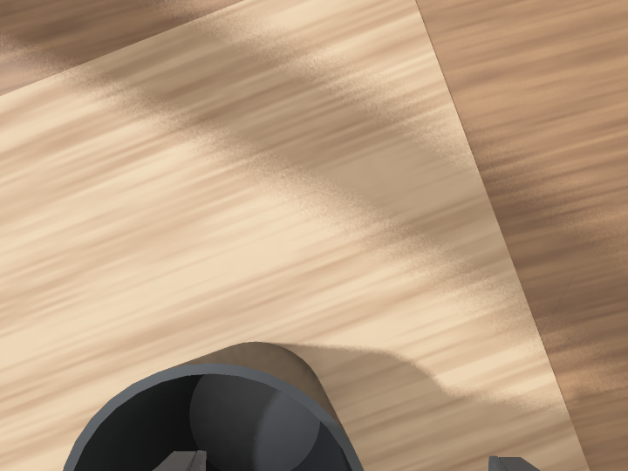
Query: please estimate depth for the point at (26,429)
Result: Around 27.0 centimeters
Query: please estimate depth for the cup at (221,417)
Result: Around 26.3 centimeters
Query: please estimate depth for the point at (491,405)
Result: Around 26.3 centimeters
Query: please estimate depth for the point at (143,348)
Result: Around 26.7 centimeters
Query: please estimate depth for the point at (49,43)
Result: Around 26.7 centimeters
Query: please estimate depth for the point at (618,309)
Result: Around 26.3 centimeters
